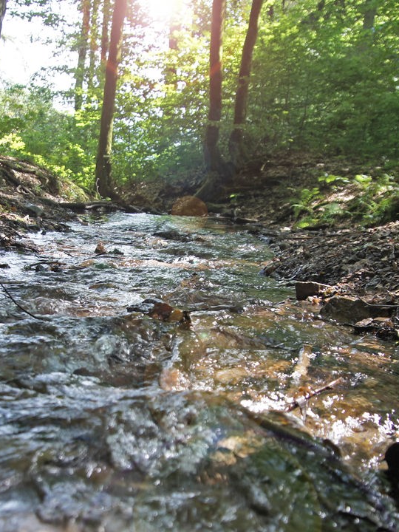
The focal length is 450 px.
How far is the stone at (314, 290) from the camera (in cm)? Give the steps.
Opposite edges: (294, 287), (330, 287)
True span ≈ 34.8 cm
Span in the image = 330 - 294 = 36 px
Depth = focal length × true span / span in the image = 450 × 34.8 / 36 = 435.0 cm
